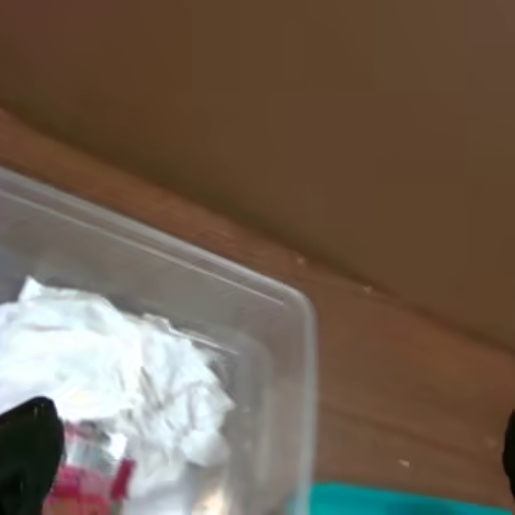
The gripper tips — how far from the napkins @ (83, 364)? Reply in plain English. Distance from the claw tips to the napkins @ (83, 364) is estimated at 25.3 centimeters.
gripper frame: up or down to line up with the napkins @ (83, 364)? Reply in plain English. To aim directly at the napkins @ (83, 364), the end effector must shift, in its own frame, down.
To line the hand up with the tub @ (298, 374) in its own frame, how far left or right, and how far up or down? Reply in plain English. The in-plane displacement from the gripper axis to the tub @ (298, 374) amounts to 1.0 centimeters to the right and 14.3 centimeters down.
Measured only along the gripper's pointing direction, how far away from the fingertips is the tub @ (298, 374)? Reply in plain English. The remaining forward travel before the fingers are even with the tub @ (298, 374) is 18.5 centimeters.
